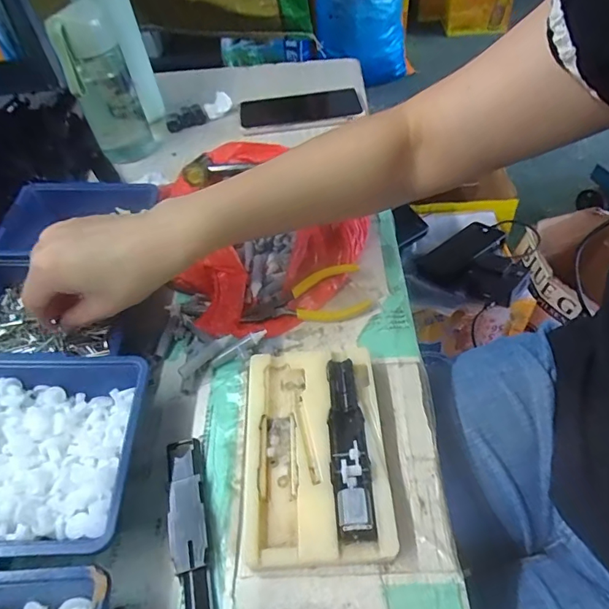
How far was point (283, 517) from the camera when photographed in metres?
0.276

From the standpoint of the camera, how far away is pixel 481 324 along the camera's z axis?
75.4 cm

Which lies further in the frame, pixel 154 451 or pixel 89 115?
pixel 89 115

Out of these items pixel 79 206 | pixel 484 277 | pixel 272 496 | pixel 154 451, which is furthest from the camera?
pixel 484 277

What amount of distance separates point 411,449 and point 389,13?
203.6 centimetres

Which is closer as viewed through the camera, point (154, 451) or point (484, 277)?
point (154, 451)

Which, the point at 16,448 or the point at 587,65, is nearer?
the point at 587,65

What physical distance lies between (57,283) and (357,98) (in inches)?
19.52

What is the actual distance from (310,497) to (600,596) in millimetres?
223

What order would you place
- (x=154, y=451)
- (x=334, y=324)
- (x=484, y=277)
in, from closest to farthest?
(x=154, y=451) → (x=334, y=324) → (x=484, y=277)

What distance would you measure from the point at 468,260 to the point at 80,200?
24.12 inches

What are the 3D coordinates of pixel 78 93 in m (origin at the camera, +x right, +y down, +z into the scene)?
(-0.236, -0.221, 0.472)

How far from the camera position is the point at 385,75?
201.7 centimetres

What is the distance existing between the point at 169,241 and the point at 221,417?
13.2cm

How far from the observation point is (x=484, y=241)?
804 millimetres

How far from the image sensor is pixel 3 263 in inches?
14.57

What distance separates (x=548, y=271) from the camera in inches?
29.53

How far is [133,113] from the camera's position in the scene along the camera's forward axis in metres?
0.558

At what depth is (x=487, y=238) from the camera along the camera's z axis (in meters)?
0.803

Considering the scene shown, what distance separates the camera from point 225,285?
0.380 m

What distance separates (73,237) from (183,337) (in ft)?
0.394

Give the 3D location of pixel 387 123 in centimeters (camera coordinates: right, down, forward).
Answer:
(6.3, -13.6, 33.6)

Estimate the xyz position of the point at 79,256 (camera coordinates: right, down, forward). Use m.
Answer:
(-0.142, -0.031, 0.286)
